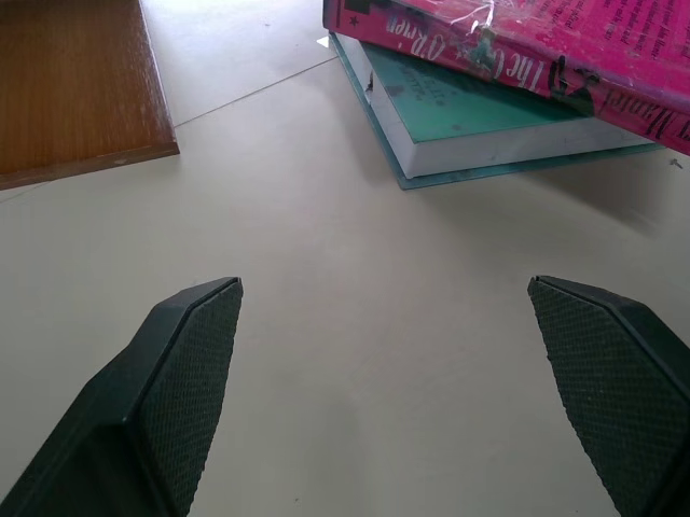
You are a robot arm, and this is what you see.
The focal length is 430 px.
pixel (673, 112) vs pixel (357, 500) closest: pixel (357, 500)
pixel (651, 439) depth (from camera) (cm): 6
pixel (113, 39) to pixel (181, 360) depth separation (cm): 21
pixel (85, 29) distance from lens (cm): 28
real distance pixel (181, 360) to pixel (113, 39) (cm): 29
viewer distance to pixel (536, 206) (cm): 22
